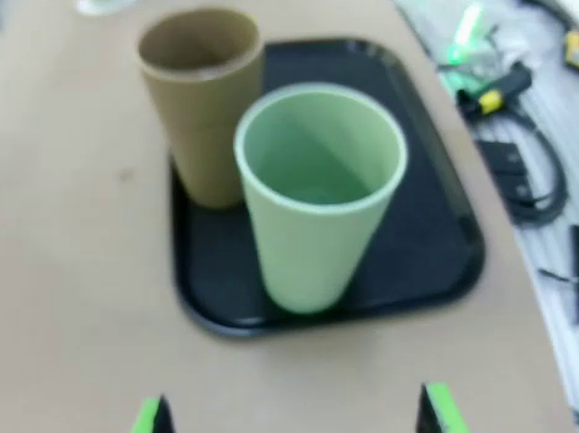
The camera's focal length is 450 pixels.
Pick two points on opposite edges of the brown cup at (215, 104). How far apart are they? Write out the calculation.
Actual size ≈ 7.0 cm
Edge pixels: (161, 121), (260, 91)
Size in pixels = √((260 - 161)² + (121 - 91)²) = 103 px
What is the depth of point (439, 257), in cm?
36.0
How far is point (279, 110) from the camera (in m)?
0.239
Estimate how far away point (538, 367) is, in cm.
31.3
